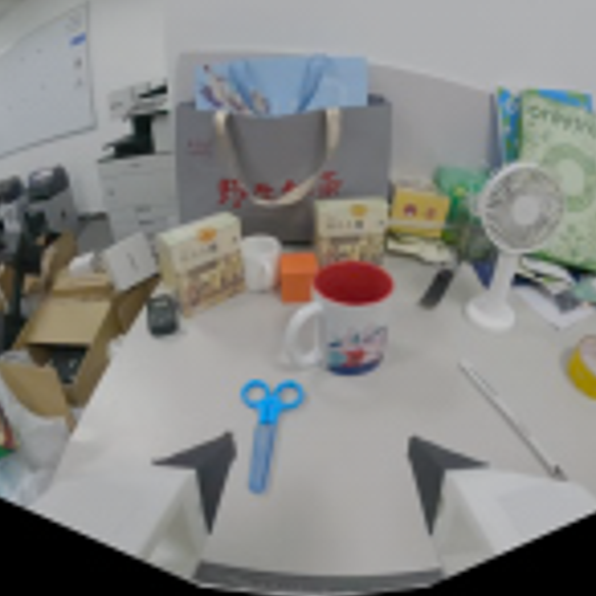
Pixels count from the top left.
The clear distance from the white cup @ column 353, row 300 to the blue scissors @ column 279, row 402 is 20mm.
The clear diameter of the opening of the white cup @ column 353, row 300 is 74mm.
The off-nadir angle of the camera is 54 degrees.
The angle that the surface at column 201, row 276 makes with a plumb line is 3 degrees.
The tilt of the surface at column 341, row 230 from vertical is 2 degrees.
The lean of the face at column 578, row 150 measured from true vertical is 26 degrees.
